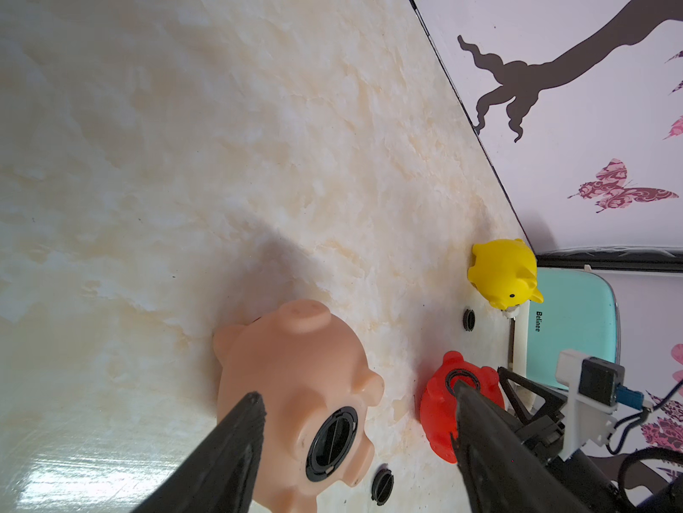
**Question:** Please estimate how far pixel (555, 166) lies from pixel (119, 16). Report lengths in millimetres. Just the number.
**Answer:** 755

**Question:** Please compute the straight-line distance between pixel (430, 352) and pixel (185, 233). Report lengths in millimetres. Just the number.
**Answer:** 373

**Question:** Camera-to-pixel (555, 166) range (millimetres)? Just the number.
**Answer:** 612

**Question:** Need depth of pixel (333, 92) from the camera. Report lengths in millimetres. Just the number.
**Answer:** 303

